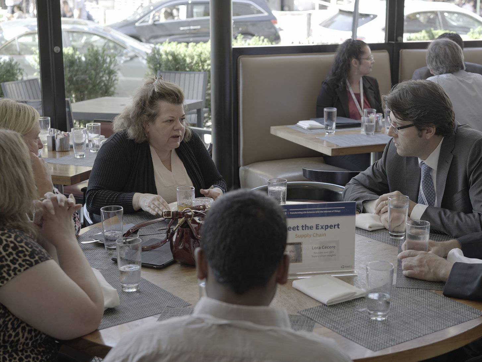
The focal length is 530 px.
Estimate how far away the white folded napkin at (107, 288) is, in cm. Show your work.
Endpoints: (92, 267), (105, 309)
Real span ≈ 11.6 cm
Span in the image = √((105 − 92)² + (309 − 267)²) = 44 px
Distance = focal length × real span / span in the image = 530 × 11.6 / 44 = 139.7 cm
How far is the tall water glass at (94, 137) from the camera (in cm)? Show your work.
Endpoints: (93, 122), (93, 152)
Real span ≈ 21.4 cm
Span in the image = 152 − 122 = 30 px
Distance = focal length × real span / span in the image = 530 × 21.4 / 30 = 378.1 cm
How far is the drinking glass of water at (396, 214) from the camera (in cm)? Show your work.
Endpoints: (398, 194), (398, 238)
Real span ≈ 15.9 cm
Span in the image = 238 − 194 = 44 px
Distance = focal length × real span / span in the image = 530 × 15.9 / 44 = 191.5 cm
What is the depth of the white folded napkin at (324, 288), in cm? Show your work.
Endpoints: (292, 282), (365, 294)
Real span ≈ 20.7 cm
Span in the image = √((365 − 292)² + (294 − 282)²) = 74 px
Distance = focal length × real span / span in the image = 530 × 20.7 / 74 = 148.3 cm
